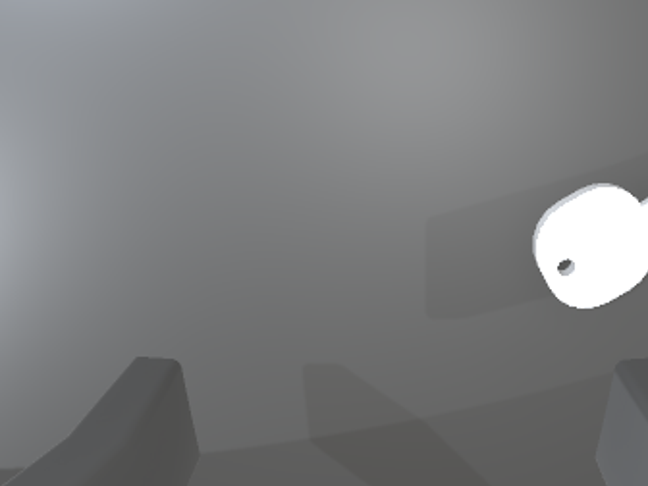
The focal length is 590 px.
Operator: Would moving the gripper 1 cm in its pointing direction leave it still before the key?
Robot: Yes
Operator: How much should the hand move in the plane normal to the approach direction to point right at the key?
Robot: Right: 4.6 cm; up: 2.4 cm
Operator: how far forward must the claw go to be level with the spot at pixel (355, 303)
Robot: 3.4 cm
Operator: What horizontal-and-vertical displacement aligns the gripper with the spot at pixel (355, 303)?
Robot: Left: 0.9 cm; up: 0.6 cm
